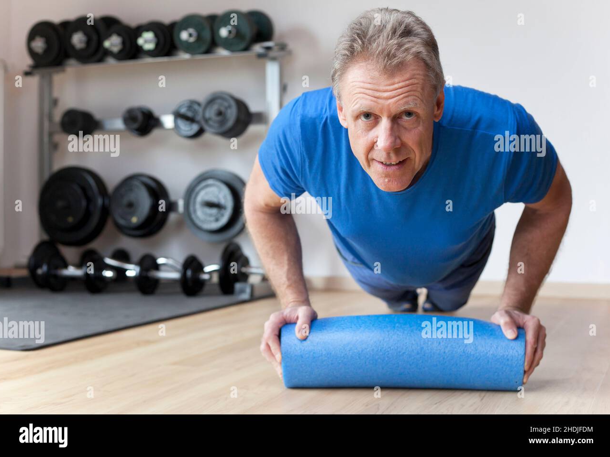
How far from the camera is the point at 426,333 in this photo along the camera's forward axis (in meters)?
1.37

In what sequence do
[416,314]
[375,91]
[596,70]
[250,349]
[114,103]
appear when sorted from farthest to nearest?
[114,103]
[596,70]
[250,349]
[416,314]
[375,91]

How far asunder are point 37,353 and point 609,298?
2.59m

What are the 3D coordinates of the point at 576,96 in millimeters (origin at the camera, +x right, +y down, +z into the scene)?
(1327, -646, 3144)

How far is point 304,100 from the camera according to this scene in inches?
59.4

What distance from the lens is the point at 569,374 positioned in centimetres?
161

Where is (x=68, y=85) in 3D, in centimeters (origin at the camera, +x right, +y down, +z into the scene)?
(-151, -91, 411)

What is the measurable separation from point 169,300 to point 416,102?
212cm

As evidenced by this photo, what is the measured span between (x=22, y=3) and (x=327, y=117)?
366 centimetres

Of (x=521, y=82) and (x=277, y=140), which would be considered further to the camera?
(x=521, y=82)

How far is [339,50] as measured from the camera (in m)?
1.27

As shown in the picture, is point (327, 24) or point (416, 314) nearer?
point (416, 314)

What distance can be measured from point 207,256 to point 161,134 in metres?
0.81

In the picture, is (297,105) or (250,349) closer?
(297,105)

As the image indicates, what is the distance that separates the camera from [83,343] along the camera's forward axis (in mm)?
2023

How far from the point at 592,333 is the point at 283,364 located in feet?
4.31

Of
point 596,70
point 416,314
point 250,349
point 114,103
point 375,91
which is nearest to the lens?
point 375,91

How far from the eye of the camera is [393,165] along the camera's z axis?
1260 millimetres

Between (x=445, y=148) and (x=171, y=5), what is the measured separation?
299 cm

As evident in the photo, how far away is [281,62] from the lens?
11.4 ft

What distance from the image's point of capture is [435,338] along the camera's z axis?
53.7 inches

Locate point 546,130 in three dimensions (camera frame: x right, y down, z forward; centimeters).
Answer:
(120, -49, 322)

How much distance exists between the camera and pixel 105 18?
379 centimetres
